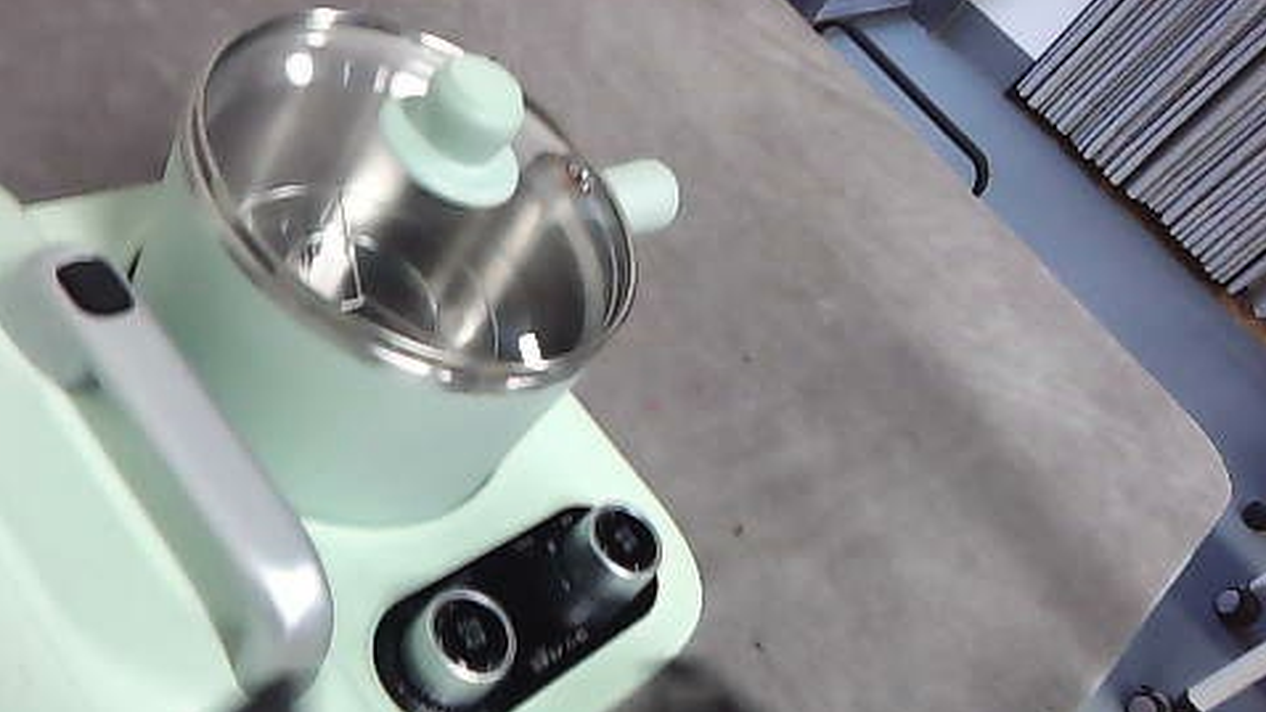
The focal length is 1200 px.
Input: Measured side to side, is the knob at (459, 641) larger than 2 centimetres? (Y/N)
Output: Y
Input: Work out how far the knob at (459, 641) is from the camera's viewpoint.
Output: Looks like 379 millimetres.
